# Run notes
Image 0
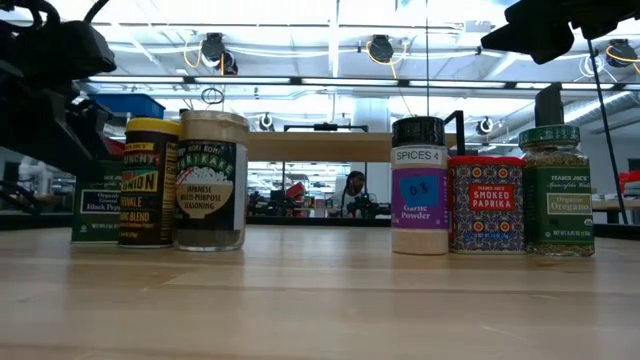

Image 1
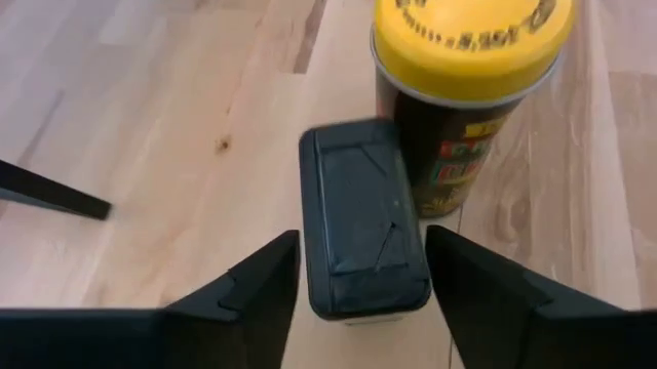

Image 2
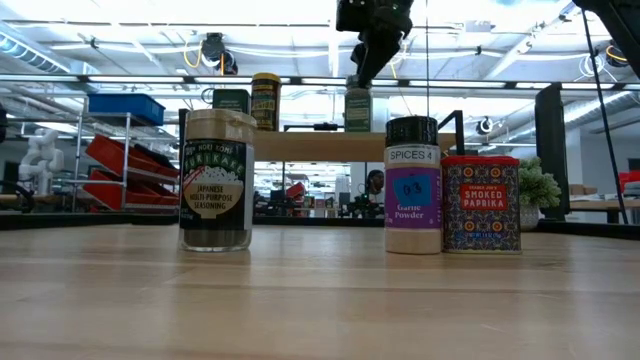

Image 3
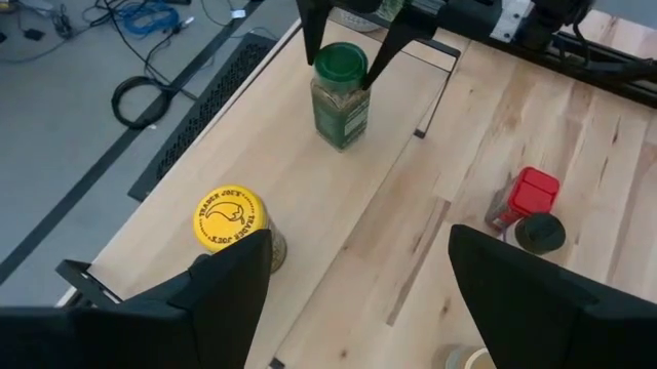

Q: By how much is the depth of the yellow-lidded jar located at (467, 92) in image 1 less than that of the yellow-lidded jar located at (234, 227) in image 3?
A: 13.7 centimetres
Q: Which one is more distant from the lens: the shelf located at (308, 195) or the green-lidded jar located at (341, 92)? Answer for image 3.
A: the shelf
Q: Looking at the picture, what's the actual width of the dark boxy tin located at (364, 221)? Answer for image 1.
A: 3.2 centimetres
